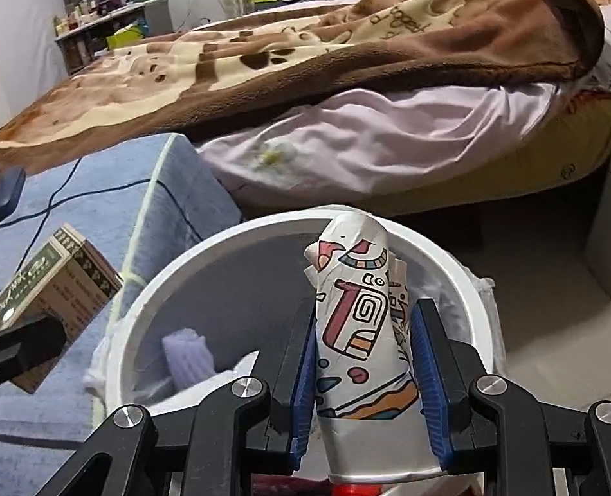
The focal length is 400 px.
The photo places the bed at (371, 78) at a depth of 0.610 meters.
From where the picture was taken, the surface at (509, 225) is about 0.943 meters away.
The distance between the lens and the surface at (485, 169) is 0.623 meters.
Along the camera's viewing axis, the crumpled patterned wrapper at (363, 342) is 0.102 meters out.
The camera is separated from the surface at (121, 54) by 1.424 meters.
